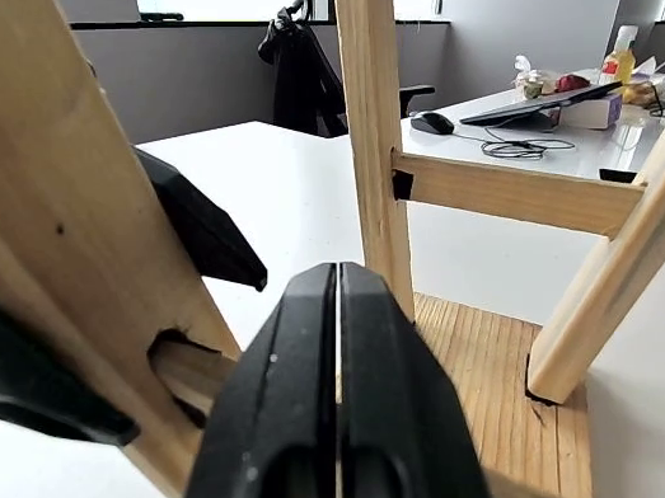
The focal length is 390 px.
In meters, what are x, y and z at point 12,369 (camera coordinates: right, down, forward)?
(-0.064, 0.024, 0.081)

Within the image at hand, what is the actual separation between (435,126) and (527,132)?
0.18m

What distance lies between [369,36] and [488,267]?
0.26 metres

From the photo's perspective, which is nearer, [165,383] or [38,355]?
[38,355]

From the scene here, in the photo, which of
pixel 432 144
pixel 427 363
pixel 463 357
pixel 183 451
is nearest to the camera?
pixel 427 363

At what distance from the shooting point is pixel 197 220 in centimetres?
11.7

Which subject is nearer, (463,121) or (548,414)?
(548,414)

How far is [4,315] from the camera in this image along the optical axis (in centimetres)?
8.2

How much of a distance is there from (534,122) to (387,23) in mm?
780

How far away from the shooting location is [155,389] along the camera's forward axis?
0.359 ft

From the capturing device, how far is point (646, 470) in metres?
0.18

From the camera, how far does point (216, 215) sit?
0.12m

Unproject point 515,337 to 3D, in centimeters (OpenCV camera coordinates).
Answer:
(11.8, 5.7, 24.3)

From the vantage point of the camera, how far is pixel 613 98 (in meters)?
0.75

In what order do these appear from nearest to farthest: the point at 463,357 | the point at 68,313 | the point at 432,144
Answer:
the point at 68,313, the point at 463,357, the point at 432,144

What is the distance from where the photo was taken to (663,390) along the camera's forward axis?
8.80 inches

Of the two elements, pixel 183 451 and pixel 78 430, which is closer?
pixel 78 430

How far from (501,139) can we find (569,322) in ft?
2.07

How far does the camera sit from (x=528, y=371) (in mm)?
213

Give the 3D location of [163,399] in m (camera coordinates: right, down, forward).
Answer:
(-0.048, 0.043, 0.112)

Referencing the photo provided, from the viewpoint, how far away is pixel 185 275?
121 mm

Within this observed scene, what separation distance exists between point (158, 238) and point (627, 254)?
0.17 metres

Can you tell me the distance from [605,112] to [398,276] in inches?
31.09
